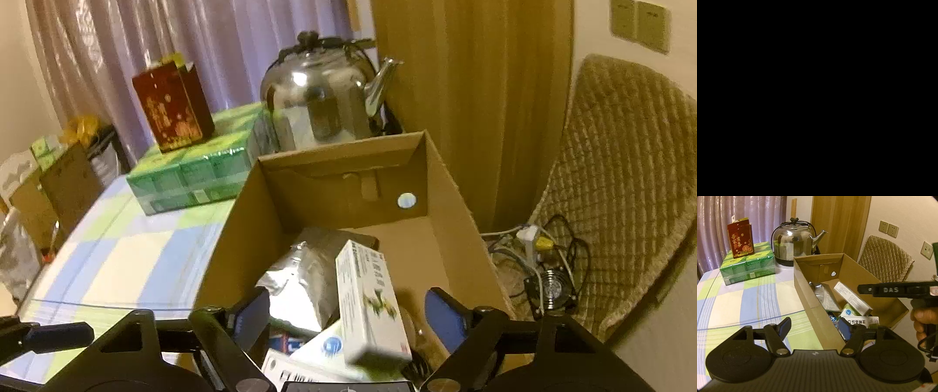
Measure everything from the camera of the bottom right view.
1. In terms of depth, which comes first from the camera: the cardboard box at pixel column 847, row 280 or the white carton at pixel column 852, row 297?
I'd say the white carton.
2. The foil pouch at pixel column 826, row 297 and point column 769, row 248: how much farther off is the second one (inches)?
That's about 7.0 in.
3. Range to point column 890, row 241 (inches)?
That's 23.1 in.
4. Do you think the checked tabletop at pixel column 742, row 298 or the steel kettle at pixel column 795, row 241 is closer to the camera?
The checked tabletop is closest.
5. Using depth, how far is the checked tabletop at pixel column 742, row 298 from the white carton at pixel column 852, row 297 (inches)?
About 14.9 in apart.
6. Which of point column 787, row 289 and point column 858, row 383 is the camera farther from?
It would be point column 787, row 289.
